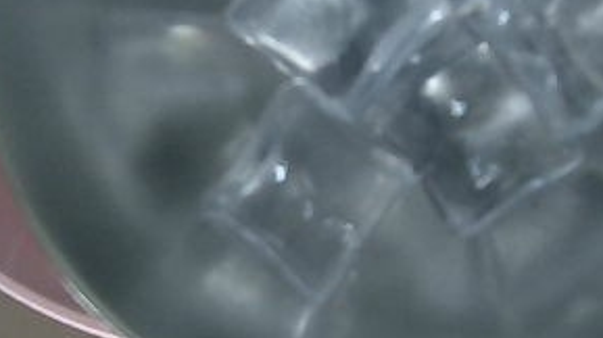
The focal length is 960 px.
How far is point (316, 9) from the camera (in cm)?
12.8
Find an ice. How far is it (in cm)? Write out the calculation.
Position in the image: (309, 188)
Edges: (247, 142), (364, 236)
Size in the image = sqrt((364 - 247)^2 + (236 - 142)^2) = 150 px
Physical size: about 2.0 cm
Depth = focal length * physical size / size in the image = 960 * 2.0 / 150 = 12.8 cm
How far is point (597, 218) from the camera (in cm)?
12.8
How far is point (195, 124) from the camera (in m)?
0.13
